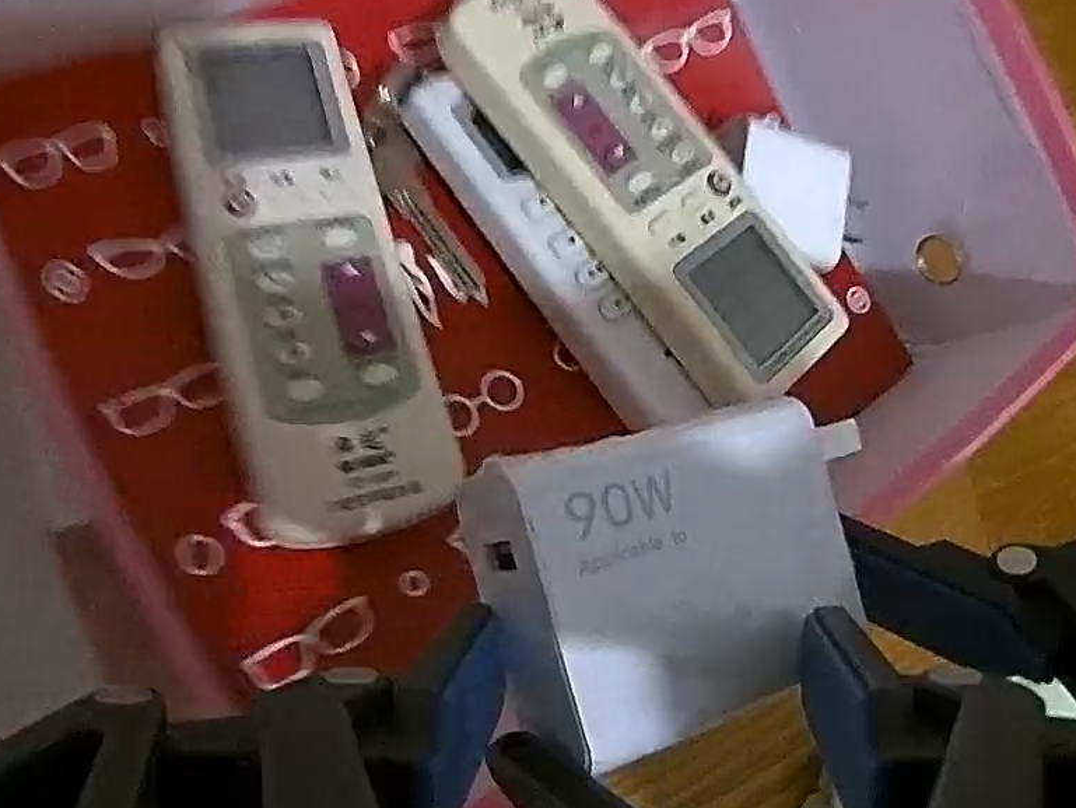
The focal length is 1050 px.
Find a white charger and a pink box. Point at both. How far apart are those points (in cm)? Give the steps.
White charger: at (649, 573), depth ~ 14.6 cm
Pink box: at (876, 10), depth ~ 33.1 cm
Offset in the image plane ~ 17.2 cm
Depth offset = 33.1 - 14.6 = 18.5 cm
Total distance = sqrt(offset in the image plane**2 + depth offset**2) = sqrt(17.2**2 + 18.5**2) = 25.3 cm
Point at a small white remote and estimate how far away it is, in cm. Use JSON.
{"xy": [596, 321], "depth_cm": 28.1}
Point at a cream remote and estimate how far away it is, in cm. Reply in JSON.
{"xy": [612, 143], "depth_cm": 28.1}
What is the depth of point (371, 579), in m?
0.244
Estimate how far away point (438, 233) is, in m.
0.286
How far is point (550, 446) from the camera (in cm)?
28.4
